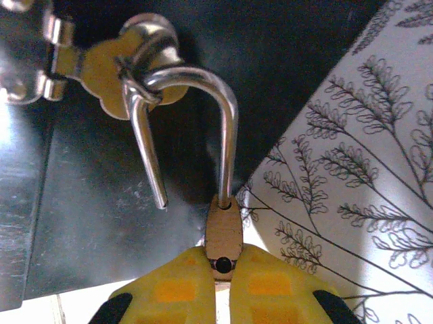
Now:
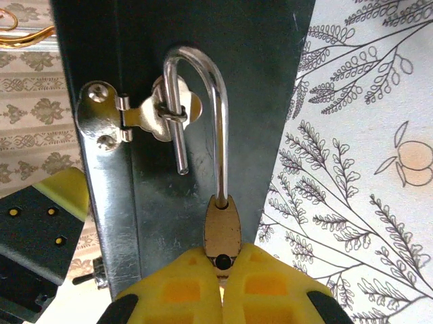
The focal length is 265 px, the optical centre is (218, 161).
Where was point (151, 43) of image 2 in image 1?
out of view
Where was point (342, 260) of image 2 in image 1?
[376, 280]
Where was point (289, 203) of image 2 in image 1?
[301, 181]
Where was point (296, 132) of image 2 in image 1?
[353, 75]
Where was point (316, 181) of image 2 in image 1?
[367, 151]
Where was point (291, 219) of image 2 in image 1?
[297, 205]
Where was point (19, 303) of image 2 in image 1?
out of view
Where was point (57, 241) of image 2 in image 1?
out of view
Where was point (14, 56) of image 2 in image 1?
out of view
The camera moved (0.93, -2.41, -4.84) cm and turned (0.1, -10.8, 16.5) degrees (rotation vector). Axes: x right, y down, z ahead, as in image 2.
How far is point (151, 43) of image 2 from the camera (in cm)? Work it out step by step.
Same point in image 1: out of view, so can't triangulate
Estimated depth: about 7.9 cm
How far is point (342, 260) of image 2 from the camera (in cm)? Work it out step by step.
Same point in image 1: (376, 280)
Lens distortion: small
Without the rotation = (376, 280) rotated by (-0.1, 10.8, -16.5) degrees = (487, 234)
Parallax in x = 487 - 342 = 145 px
Pixels from centre = 487 - 218 = 269 px
Depth = (focal length * move right - pixels from centre * move ahead) / parallax = (265 * 0.93 - 269 * (-4.84)) / 145 = (246.45 - (-1301.96)) / 145 = 1548.41 / 145 = 10.7 cm
